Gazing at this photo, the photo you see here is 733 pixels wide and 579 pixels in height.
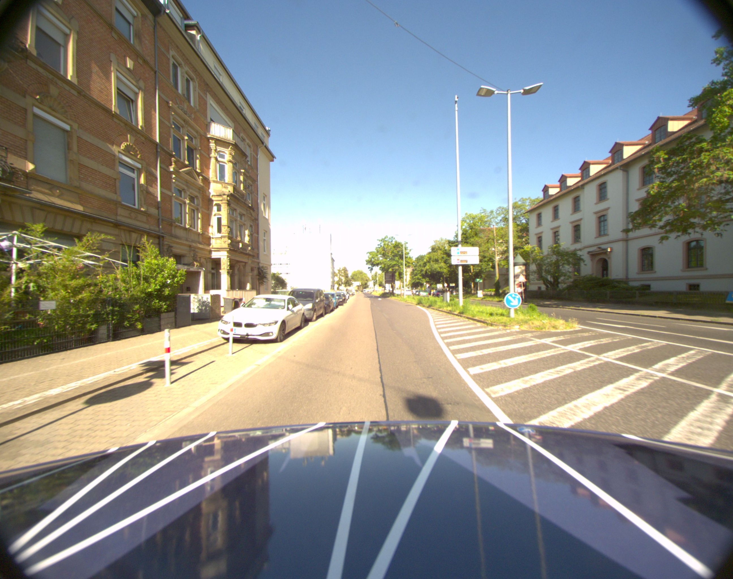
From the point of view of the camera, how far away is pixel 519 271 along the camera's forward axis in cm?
2862

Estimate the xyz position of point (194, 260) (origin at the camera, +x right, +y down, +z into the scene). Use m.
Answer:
(-10.30, -1.91, 15.29)

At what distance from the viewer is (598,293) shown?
75.7ft

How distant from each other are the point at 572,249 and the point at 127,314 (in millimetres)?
41874

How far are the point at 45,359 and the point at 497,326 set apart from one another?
12.9 metres

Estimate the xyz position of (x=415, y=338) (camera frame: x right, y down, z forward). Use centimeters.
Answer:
(157, 154, 852)

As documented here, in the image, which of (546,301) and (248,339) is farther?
(546,301)

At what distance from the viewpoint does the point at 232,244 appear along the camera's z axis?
18.0 metres

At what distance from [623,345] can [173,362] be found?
11435 millimetres

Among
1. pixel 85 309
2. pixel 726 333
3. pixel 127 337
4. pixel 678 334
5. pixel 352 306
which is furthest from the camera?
pixel 352 306

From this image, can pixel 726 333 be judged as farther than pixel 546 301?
No

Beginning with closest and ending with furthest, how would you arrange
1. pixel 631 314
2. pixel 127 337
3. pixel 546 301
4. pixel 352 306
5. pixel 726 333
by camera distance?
pixel 127 337
pixel 726 333
pixel 631 314
pixel 352 306
pixel 546 301

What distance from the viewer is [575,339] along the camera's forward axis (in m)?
7.66

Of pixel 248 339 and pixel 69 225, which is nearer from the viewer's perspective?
pixel 248 339

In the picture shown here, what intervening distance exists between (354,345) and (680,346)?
28.7 ft

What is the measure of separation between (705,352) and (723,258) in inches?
864

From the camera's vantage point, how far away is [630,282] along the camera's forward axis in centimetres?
2528

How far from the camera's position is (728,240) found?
722 inches

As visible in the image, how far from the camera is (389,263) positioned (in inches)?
1576

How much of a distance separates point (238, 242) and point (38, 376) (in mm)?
14773

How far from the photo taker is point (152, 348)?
23.7 feet

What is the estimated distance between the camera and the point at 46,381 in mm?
4705

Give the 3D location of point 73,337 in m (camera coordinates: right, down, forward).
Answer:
(-7.46, 1.13, 6.52)
